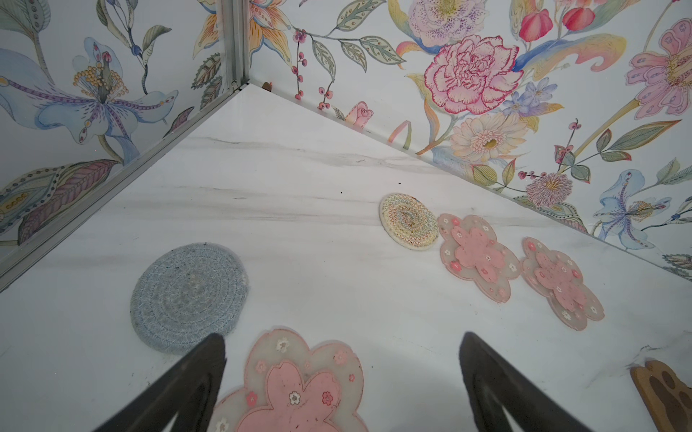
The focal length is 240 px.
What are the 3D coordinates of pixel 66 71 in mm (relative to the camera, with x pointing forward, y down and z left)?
(265, -142, 303)

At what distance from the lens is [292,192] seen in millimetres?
373

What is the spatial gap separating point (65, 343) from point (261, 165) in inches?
10.72

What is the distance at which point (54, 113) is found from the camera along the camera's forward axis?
0.884 feet

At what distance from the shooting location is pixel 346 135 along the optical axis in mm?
498

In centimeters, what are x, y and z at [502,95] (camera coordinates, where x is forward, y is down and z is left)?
(45.2, -20.0, -29.9)

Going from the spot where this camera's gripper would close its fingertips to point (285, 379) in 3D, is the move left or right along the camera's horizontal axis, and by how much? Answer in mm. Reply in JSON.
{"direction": "left", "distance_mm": 55}

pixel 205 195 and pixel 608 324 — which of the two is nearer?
pixel 205 195

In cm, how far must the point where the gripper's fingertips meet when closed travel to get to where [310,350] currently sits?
19.1

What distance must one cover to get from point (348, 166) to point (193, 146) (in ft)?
0.819

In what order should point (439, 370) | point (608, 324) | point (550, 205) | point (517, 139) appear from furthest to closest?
point (550, 205)
point (517, 139)
point (608, 324)
point (439, 370)

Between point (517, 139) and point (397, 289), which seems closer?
point (397, 289)

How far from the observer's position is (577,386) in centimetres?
32.2

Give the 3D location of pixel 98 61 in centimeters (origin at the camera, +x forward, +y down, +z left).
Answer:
(29.0, -16.7, 29.1)

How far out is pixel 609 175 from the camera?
1.639ft

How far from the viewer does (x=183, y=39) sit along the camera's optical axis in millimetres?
389

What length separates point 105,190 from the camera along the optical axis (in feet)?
1.140

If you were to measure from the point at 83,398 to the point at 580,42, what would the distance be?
72.2cm

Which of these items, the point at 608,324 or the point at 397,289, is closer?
the point at 397,289

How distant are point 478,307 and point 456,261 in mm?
67

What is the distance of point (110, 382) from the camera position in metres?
0.204

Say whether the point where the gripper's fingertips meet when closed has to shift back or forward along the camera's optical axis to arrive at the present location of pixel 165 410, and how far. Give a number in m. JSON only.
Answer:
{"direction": "back", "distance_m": 0.030}

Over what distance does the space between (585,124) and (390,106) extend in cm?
36.1

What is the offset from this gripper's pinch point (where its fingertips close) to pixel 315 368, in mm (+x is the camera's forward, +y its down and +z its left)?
(157, 102, 27)

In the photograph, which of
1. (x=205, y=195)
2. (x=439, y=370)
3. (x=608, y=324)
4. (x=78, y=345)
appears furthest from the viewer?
(x=608, y=324)

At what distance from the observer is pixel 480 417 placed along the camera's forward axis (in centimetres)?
8.2

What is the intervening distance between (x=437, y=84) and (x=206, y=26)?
1.407 feet
